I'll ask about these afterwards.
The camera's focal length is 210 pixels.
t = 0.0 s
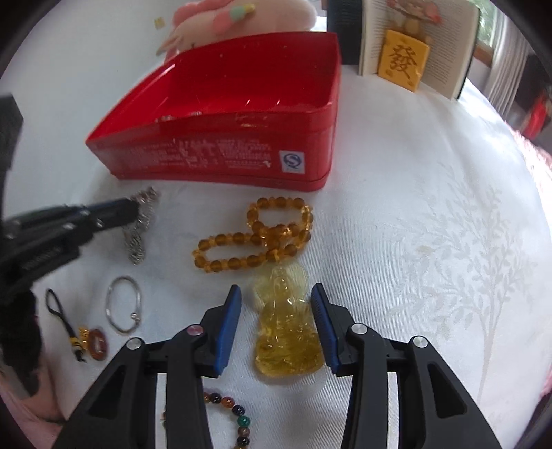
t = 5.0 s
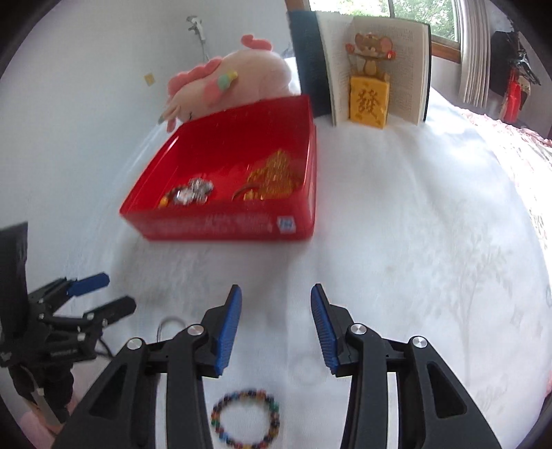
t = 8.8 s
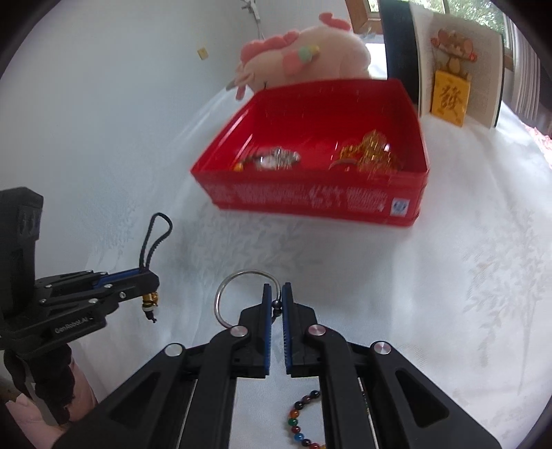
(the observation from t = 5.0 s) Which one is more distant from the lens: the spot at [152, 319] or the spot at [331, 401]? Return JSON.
{"answer": "spot at [152, 319]"}

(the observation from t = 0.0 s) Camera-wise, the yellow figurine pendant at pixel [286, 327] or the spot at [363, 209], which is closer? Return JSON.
{"answer": "yellow figurine pendant at pixel [286, 327]"}

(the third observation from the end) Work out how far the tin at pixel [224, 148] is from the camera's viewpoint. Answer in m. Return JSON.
{"answer_m": 0.127}

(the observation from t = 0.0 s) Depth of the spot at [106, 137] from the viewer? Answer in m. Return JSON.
{"answer_m": 0.128}

